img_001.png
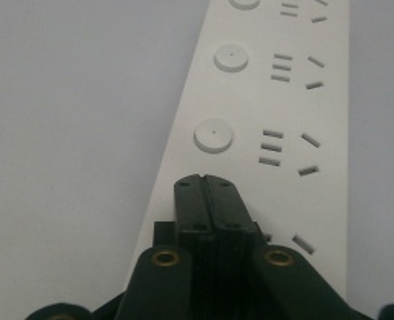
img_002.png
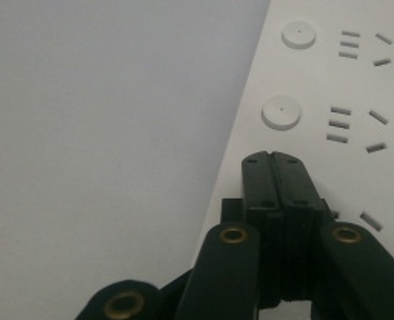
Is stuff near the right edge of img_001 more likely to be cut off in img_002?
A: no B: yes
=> B
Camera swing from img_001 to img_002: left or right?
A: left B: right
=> A
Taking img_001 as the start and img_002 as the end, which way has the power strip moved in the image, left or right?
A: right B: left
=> A
